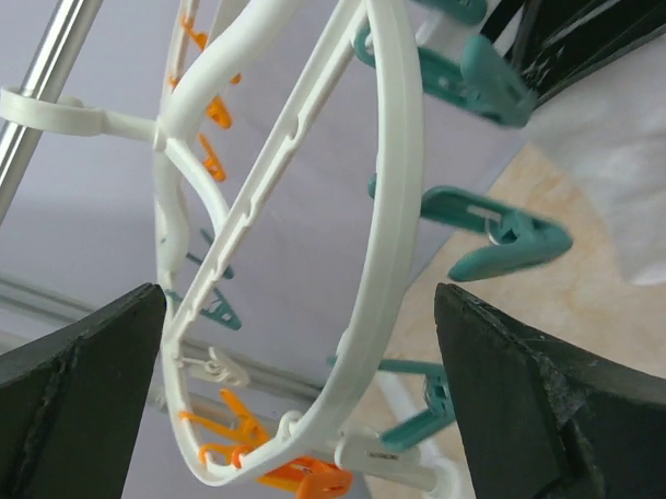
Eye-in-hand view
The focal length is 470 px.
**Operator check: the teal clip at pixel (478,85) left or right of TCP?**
right

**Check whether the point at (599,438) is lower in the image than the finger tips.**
yes

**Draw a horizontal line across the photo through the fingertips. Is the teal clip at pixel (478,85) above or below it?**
above

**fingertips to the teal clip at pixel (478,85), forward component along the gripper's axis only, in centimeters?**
7.5

